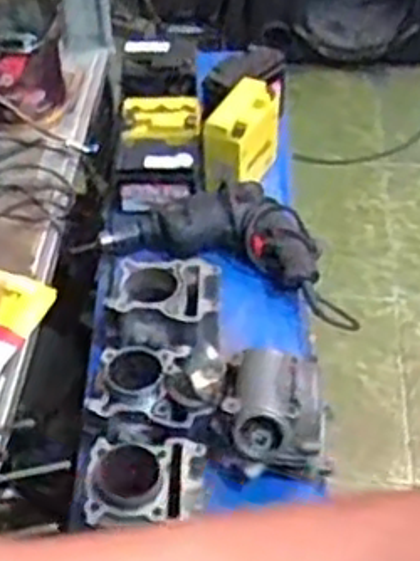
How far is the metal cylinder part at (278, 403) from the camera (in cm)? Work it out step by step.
Edge pixels: (272, 349), (272, 469)
Actual size ≈ 12.9 cm
Size in the image = 469 - 349 = 120 px
Focal length ≈ 980 px
Distance = focal length × actual size / size in the image = 980 × 12.9 / 120 = 105.3 cm
